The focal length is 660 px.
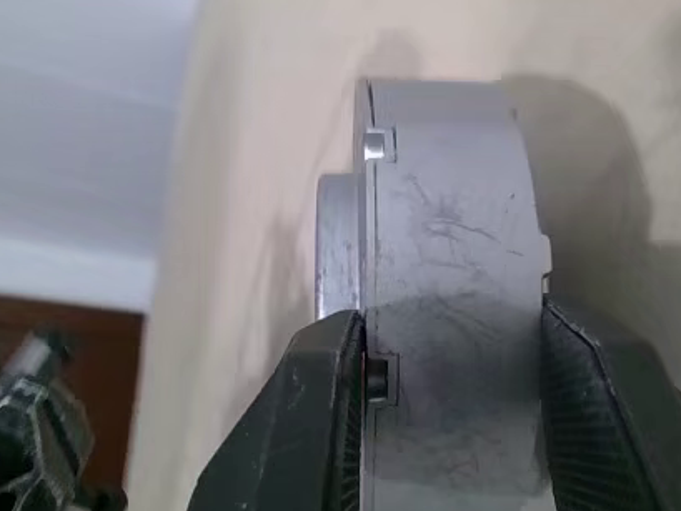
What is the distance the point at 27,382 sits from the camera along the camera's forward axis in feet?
0.507

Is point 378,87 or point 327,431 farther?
point 378,87

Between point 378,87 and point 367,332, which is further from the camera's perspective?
point 378,87

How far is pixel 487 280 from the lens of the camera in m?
0.089

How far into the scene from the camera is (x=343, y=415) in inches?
2.81

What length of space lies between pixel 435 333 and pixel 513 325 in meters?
0.011

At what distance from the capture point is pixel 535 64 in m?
0.151

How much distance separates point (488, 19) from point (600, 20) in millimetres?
42

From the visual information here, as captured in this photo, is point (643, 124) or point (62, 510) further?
point (62, 510)

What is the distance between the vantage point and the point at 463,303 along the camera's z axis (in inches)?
3.47

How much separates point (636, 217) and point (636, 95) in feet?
0.077

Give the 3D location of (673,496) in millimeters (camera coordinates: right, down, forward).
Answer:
(31, 22, 58)

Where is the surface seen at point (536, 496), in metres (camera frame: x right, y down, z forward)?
(0.029, 0.035, 0.094)

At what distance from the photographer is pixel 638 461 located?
2.39 inches

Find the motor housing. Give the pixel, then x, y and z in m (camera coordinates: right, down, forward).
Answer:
[445,300], at (0.014, 0.006, 0.088)

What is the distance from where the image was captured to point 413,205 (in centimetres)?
9.4

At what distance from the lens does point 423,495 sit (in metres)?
0.094

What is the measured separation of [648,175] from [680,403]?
0.200ft
